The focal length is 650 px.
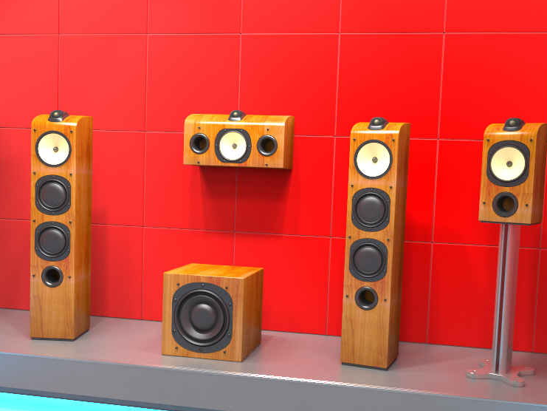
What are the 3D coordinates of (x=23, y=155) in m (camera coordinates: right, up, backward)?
(-1.36, 0.27, -3.63)

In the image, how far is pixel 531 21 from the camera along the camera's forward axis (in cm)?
303

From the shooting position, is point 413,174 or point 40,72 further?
point 40,72

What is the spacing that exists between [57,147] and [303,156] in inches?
45.8

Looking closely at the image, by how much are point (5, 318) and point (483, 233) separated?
2.48 metres

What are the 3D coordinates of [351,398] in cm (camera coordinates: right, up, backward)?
(30, -74, -247)

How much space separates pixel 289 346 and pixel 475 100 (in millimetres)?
1455

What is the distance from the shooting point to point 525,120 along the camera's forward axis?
3.05 m

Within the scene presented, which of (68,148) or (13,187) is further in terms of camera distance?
(13,187)

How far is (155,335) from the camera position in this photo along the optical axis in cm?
317

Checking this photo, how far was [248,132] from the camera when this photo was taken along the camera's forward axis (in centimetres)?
311

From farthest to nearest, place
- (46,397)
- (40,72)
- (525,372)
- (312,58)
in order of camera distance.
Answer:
(40,72) → (312,58) → (46,397) → (525,372)

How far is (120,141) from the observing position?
11.5 feet

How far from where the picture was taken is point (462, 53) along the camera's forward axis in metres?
3.10

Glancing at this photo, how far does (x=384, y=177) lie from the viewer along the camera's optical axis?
2.67 m

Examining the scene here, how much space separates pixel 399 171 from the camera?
270 centimetres

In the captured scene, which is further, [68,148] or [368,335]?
[68,148]

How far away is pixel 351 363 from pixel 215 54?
1.69m

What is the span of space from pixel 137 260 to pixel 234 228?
56 cm

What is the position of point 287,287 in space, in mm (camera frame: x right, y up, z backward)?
(72, -420, -3325)

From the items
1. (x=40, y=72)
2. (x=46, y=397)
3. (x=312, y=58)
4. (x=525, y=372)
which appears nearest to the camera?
(x=525, y=372)

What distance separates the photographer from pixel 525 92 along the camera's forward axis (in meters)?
3.04

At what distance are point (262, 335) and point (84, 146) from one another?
1.24m
